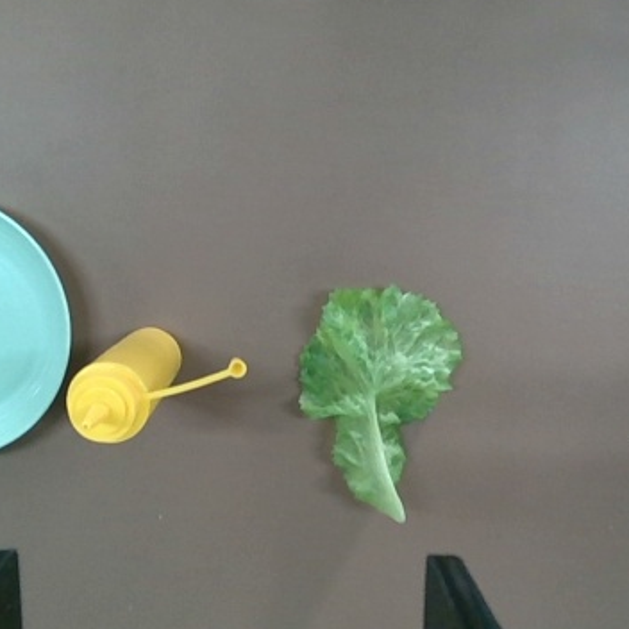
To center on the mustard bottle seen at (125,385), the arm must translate left.
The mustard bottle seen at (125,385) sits 38.9 cm from the camera.
